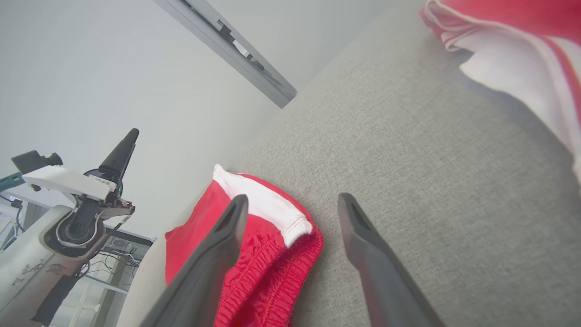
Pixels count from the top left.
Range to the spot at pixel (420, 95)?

19.0cm.

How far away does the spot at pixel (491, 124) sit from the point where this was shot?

13.5cm.

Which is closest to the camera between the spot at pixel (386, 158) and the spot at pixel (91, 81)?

The spot at pixel (386, 158).

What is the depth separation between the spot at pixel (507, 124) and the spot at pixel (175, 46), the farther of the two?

41.7cm.

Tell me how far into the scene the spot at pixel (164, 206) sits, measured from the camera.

96.5cm.

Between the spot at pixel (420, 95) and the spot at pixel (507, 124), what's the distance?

7.6cm.

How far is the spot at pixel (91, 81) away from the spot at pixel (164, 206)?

53.5cm.

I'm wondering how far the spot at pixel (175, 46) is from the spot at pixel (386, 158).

60.3cm.

